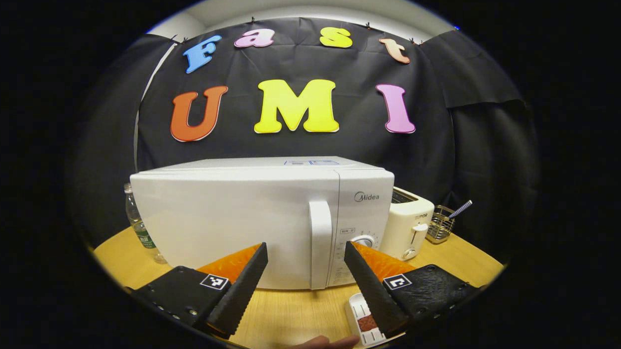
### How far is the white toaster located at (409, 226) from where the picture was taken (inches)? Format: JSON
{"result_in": 9.3}

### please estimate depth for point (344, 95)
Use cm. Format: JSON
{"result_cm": 61.6}

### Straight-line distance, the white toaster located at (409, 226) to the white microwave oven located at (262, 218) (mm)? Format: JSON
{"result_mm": 252}

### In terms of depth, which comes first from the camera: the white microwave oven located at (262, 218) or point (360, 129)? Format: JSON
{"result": "white microwave oven located at (262, 218)"}

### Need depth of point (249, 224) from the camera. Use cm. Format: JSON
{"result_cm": 15.7}

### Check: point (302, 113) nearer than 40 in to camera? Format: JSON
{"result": true}

